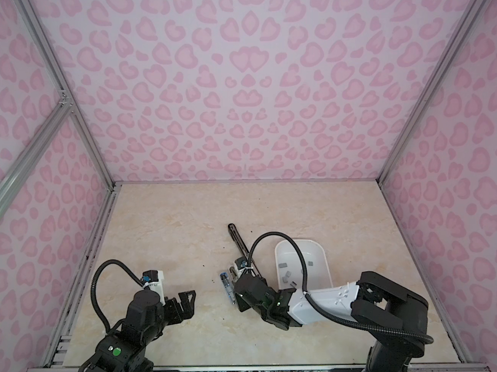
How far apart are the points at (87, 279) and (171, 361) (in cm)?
41.5
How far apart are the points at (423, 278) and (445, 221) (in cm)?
21.5
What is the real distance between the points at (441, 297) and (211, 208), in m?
0.854
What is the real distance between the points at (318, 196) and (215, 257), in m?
0.508
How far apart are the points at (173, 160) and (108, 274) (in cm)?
50.8
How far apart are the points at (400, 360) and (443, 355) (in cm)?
40.6
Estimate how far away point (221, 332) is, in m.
0.841
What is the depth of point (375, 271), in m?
0.961
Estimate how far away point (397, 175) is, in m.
1.169
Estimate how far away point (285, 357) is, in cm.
79.9
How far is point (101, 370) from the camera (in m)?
0.540
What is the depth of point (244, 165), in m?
1.212
